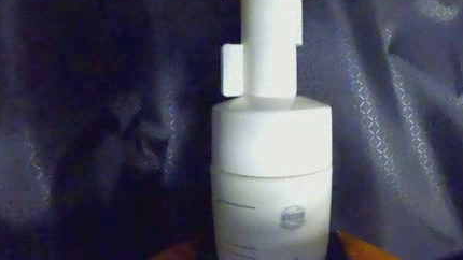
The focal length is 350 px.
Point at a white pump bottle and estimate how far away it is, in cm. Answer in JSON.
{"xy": [269, 161], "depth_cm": 9.8}
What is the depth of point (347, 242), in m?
0.117
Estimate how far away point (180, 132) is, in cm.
16.7
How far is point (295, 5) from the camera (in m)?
0.114
